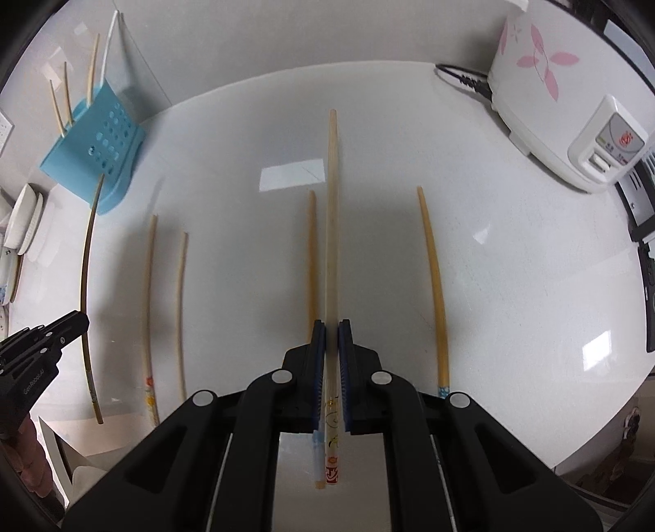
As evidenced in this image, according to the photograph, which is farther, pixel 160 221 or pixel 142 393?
pixel 160 221

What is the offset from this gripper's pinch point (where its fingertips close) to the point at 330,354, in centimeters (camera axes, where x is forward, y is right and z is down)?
(-0.6, -0.3, 0.8)

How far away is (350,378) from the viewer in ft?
0.264

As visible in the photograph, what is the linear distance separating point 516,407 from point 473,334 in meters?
0.082

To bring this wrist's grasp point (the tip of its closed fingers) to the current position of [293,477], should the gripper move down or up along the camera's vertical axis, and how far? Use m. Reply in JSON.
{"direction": "down", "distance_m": 0.125}

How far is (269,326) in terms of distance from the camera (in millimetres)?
180

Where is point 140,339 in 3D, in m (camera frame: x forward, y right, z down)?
(0.182, -0.184, 0.070)

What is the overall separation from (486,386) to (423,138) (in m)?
0.240

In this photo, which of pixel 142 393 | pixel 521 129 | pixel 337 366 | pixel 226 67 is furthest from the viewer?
pixel 226 67

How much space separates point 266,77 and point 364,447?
1.479ft

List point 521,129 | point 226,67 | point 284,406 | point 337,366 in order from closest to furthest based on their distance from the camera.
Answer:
1. point 284,406
2. point 337,366
3. point 521,129
4. point 226,67

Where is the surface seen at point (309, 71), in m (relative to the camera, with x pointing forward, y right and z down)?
(0.284, -0.034, -0.283)

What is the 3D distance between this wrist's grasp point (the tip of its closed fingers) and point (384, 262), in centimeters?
8.1

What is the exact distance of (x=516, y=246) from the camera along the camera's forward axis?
0.184 m

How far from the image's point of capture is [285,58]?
26.8cm

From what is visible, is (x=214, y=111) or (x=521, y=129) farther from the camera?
(x=214, y=111)

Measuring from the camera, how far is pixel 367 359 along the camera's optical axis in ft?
0.305

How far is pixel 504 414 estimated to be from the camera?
0.142 meters

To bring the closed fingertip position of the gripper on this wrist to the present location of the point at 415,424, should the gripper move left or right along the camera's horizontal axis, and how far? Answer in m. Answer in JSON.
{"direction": "right", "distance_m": 0.022}

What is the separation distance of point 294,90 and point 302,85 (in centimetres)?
1.6

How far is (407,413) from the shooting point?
2.42 inches

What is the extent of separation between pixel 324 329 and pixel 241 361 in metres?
0.096

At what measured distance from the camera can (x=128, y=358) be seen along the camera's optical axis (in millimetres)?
176

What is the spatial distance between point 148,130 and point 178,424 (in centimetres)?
43.9

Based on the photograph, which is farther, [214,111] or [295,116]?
[214,111]

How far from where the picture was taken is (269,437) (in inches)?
2.08

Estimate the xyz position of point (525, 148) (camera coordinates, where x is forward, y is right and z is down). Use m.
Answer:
(0.207, 0.225, -0.138)
